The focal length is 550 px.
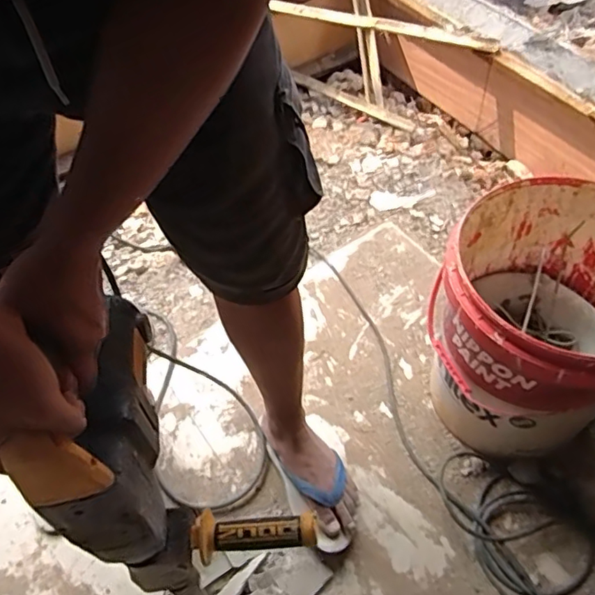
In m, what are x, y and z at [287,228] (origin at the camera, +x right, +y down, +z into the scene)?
(-0.010, -0.074, 0.602)

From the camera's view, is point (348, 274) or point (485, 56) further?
point (485, 56)

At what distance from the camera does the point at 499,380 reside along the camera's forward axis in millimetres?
741

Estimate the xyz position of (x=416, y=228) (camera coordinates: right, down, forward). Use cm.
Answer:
(28.1, -16.1, 129.7)

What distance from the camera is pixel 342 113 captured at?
5.265 ft

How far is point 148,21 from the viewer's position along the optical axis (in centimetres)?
32.5

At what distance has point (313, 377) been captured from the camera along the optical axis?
105.9 cm

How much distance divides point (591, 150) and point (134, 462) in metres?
1.183

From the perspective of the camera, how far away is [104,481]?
43.4cm

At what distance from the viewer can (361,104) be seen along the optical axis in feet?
5.367

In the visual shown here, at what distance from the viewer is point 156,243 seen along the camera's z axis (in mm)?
1326

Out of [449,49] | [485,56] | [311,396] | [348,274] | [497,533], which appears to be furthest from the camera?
[449,49]

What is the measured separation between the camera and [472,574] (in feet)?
2.730

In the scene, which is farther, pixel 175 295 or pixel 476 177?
pixel 476 177

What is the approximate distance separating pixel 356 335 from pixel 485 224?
365 mm

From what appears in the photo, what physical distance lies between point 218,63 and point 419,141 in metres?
1.303

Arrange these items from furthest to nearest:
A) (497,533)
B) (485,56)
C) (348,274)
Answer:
(485,56)
(348,274)
(497,533)

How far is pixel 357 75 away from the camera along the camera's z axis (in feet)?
5.607

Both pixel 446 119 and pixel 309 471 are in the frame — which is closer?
pixel 309 471

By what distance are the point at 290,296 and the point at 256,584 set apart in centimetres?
45.0

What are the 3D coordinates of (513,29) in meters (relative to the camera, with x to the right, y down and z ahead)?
(0.562, -0.693, 1.427)

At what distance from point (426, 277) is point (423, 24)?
2.268ft

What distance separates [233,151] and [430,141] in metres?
1.151
